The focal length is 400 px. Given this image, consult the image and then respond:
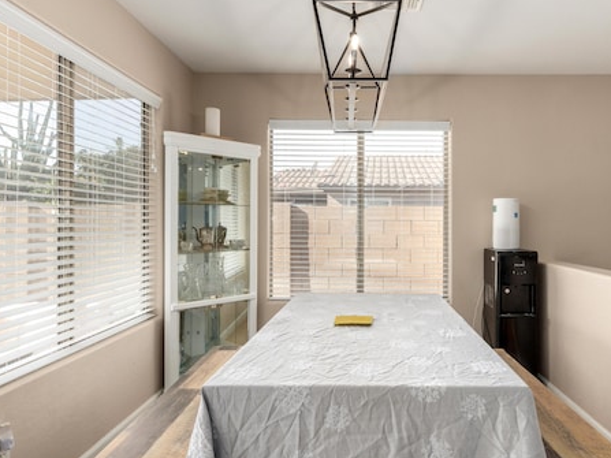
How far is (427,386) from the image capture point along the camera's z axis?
125 centimetres

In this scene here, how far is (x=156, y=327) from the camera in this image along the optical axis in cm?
300

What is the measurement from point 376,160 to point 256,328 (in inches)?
69.0

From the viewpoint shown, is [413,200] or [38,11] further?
[413,200]

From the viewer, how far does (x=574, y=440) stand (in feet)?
4.80

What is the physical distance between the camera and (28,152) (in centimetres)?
194

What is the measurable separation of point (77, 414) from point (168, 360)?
820 millimetres

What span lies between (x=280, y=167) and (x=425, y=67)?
1.49 metres

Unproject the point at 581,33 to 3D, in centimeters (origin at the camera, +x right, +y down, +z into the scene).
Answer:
(183, -130, 243)

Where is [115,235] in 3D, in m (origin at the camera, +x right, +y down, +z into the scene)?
(-1.12, 0.04, 2.59)

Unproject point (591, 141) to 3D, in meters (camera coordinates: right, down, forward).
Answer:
(2.44, -0.75, 3.15)

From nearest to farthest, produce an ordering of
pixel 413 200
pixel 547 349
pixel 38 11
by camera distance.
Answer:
pixel 38 11
pixel 547 349
pixel 413 200

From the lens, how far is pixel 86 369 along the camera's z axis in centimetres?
227

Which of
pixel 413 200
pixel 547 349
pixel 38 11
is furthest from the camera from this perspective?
pixel 413 200

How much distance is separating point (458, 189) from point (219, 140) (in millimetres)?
1985

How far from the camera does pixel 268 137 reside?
3561 mm

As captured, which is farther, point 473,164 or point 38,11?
point 473,164

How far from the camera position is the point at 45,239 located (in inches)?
80.6

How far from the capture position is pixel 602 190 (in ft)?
10.3

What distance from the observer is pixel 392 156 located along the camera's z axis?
11.4 feet

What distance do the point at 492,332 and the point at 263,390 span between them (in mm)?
2380

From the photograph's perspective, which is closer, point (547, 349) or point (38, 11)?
point (38, 11)

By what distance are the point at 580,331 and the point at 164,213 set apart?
2966 mm
